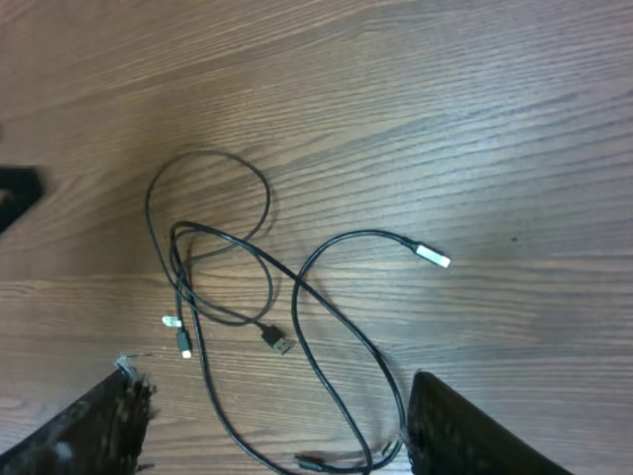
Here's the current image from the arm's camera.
Query: How much distance separates the camera from the spot at (x=202, y=363)? Use inches. Round it. Format: JSON
Result: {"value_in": 18}
Query: What distance is there between the spot at (x=491, y=243) and the spot at (x=265, y=283)? Use inches. Round it. Format: JSON
Result: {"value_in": 8}
Query: How far are the spot at (x=314, y=143) and the spot at (x=202, y=363) from each other? Use inches. Round it. Format: JSON
Result: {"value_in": 10}
Query: Find the depth of the spot at (x=314, y=143). Use inches. Round it. Format: JSON
Result: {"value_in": 16}
Query: The spot at (x=472, y=184) and the spot at (x=452, y=421): which one is nearer to the camera? Format: JSON
Result: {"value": "spot at (x=452, y=421)"}
